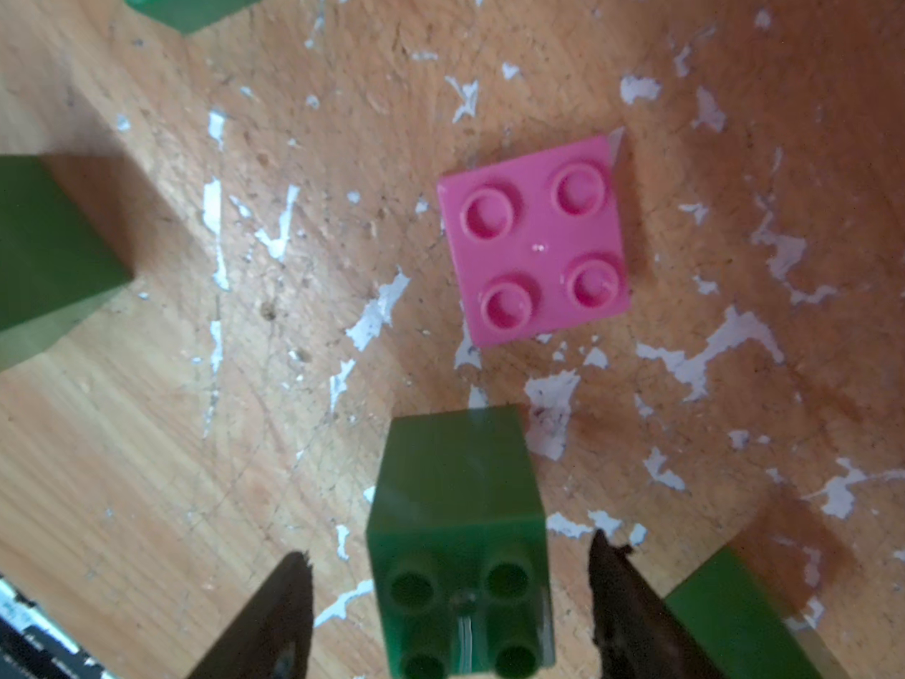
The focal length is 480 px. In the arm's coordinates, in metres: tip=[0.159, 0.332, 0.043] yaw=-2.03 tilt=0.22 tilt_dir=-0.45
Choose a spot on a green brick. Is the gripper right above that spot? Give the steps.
Green brick: pixel (454, 476)
Going straight down, the gripper lands at: (456, 579)
Gap right in the image ≈ -0.001 m
Gap up in the image ≈ 0.020 m
Image right, in the arm's axes = (cos(yaw), sin(yaw)) = (cos(-2.03), sin(-2.03)) = (-0.443, -0.896)
Image up, in the arm's axes = (-sin(yaw), cos(yaw)) = (0.896, -0.443)
Move = gap right × image right + gap up × image up = -0.001 × (-0.443, -0.896) + 0.020 × (0.896, -0.443) = (0.018, -0.008) m
Target = tip + move = (0.159, 0.332) + (0.018, -0.008) = (0.177, 0.324) m
Distance to move = √(0.018² + (-0.008)²) = 0.01970 m
Lined up (within 0.02 m)? 0.01970 < 0.02, so yes
